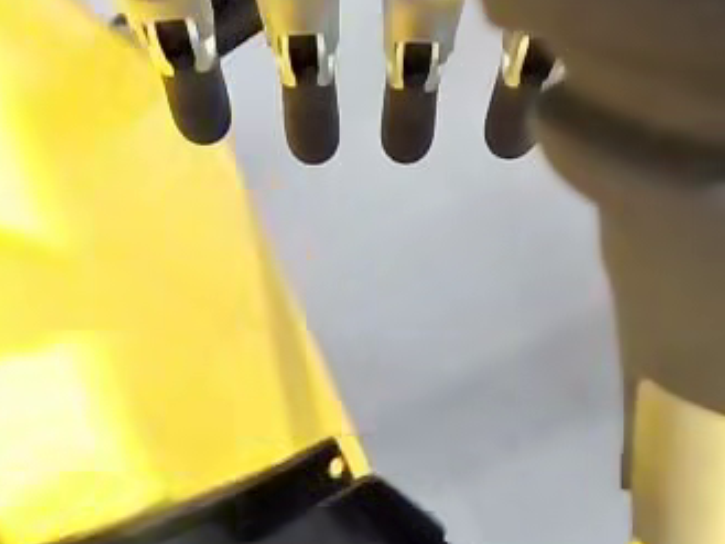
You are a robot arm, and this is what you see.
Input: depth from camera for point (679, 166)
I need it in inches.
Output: 2.7 in
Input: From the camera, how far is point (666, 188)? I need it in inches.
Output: 2.7 in
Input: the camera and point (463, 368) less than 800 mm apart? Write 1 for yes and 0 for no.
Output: 1
